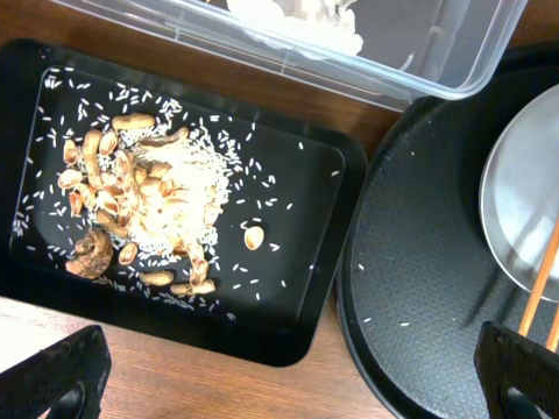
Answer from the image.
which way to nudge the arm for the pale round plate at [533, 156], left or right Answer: Right.
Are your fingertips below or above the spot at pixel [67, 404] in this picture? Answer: Above.
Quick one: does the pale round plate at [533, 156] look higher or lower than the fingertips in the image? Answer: Higher.
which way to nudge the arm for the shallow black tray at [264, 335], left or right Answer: Left.
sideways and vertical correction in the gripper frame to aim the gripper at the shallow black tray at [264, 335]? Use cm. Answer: Left 3 centimeters, then down 17 centimeters.
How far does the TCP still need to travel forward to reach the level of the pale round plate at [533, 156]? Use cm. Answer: 23 centimeters.
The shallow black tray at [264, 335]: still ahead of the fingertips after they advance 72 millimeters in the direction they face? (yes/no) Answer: Yes.
